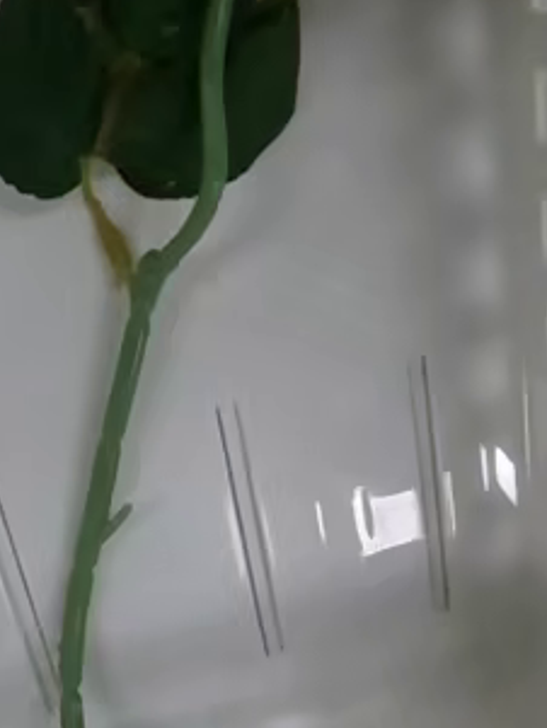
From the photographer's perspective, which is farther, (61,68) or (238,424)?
(238,424)

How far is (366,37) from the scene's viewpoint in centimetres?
20.6

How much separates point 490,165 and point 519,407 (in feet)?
0.188

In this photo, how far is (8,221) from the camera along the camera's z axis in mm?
200

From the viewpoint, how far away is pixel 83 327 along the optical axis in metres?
0.210

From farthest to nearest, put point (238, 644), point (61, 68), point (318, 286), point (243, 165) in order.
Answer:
point (238, 644)
point (318, 286)
point (243, 165)
point (61, 68)

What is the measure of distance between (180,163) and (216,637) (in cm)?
12.1

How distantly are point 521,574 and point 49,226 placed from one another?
0.149 m

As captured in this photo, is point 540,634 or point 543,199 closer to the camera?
point 543,199

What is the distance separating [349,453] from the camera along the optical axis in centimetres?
23.5

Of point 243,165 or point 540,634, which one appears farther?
point 540,634

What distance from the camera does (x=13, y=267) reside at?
0.203 m

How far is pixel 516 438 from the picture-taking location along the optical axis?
239 mm

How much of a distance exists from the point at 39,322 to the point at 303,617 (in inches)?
4.07

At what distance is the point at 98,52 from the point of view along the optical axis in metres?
0.177

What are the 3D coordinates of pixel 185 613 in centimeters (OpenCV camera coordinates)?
(-2.2, 6.4, 23.8)

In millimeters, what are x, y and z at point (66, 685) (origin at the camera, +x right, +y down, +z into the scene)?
(-53, 83, 234)

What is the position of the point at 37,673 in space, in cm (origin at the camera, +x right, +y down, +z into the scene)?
(-6.0, 8.0, 23.3)

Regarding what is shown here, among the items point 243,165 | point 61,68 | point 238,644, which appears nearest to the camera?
point 61,68

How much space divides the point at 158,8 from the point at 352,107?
5.1cm

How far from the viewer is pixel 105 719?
0.794ft

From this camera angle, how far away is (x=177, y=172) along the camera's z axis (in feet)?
0.632

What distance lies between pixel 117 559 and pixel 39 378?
5.1 centimetres
